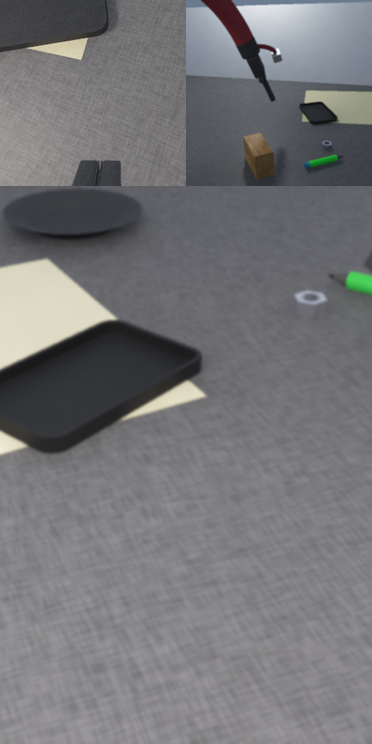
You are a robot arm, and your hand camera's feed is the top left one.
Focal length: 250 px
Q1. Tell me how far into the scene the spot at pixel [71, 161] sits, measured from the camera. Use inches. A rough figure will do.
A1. 10 inches

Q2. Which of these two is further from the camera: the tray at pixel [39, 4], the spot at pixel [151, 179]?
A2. the tray at pixel [39, 4]

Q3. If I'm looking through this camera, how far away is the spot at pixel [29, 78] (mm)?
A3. 286 millimeters

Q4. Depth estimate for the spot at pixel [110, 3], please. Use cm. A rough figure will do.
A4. 28 centimeters

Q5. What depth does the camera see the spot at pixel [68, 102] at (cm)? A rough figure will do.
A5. 27 centimeters

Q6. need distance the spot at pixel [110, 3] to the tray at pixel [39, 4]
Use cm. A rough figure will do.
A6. 9 centimeters

